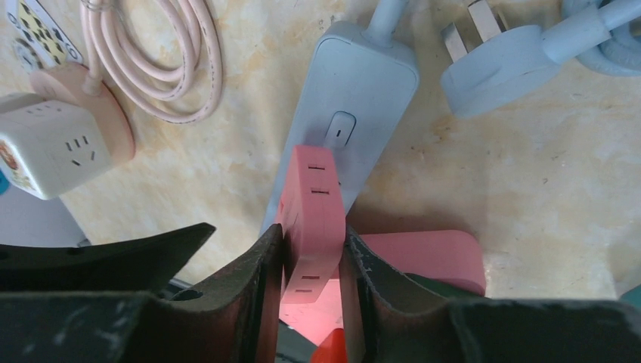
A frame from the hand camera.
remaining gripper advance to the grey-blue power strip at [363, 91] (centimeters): 3
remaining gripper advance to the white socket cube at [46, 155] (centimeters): 9
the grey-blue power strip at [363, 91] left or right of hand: right
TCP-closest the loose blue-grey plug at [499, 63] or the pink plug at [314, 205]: pink plug
